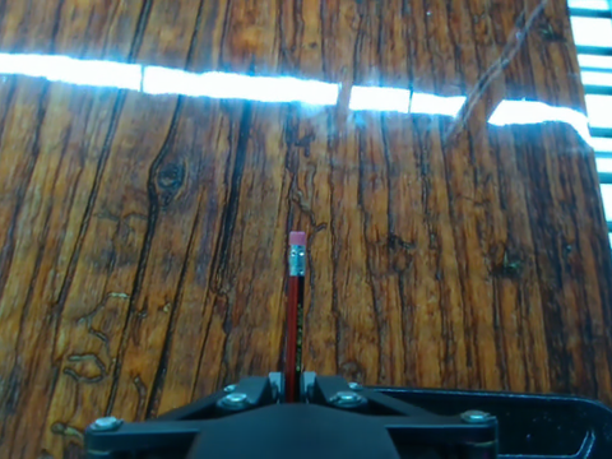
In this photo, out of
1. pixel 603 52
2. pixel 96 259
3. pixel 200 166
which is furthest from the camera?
pixel 603 52

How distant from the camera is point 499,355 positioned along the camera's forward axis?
38.5 cm

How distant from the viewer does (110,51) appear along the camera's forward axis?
0.450m

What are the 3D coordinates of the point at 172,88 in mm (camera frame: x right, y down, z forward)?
(-102, -108, 442)

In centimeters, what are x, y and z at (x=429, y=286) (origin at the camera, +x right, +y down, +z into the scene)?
(8.5, 3.9, 39.9)

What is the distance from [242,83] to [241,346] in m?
0.204

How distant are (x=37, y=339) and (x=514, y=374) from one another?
1.014 feet

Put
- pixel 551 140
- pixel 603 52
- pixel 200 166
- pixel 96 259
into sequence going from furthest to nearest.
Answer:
1. pixel 603 52
2. pixel 551 140
3. pixel 200 166
4. pixel 96 259

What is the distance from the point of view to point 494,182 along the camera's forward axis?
0.432 meters

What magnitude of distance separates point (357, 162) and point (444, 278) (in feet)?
0.348

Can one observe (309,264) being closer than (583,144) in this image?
Yes

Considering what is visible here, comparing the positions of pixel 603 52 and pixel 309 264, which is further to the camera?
pixel 603 52

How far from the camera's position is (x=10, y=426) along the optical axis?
0.350 metres

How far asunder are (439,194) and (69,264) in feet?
0.868

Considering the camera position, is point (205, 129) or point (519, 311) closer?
point (519, 311)

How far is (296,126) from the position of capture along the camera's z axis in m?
0.438

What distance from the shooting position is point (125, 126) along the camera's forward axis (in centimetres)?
42.8

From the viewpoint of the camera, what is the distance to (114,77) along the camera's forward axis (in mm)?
442

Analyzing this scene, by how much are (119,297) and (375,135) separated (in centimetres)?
22.0

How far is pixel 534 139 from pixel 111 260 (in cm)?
32.8

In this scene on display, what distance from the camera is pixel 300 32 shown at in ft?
1.541

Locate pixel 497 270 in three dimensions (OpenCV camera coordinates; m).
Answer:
(0.135, 0.029, 0.407)

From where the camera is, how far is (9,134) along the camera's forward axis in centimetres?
41.9
